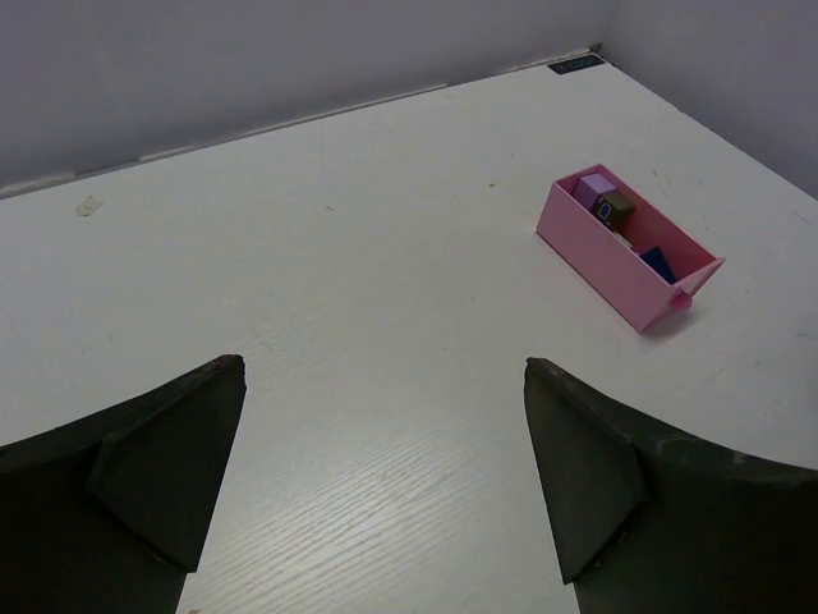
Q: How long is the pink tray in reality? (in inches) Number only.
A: 6.9
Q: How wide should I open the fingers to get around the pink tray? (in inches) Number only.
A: 4.0
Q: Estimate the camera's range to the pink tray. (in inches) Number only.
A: 19.6
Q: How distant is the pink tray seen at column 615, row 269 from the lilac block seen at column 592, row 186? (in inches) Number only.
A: 4.0
